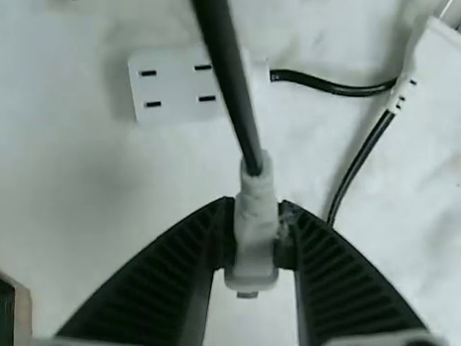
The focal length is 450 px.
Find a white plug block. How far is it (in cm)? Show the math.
Position in the image: (173, 83)
Edge pixels: (171, 47), (180, 122)
Size in the image = sqrt((180 - 171)^2 + (122 - 47)^2) = 76 px
True size: about 3.2 cm
Distance = focal length * true size / size in the image = 450 * 3.2 / 76 = 18.9 cm
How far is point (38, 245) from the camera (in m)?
0.208
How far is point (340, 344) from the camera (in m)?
0.080
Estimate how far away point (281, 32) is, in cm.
18.8
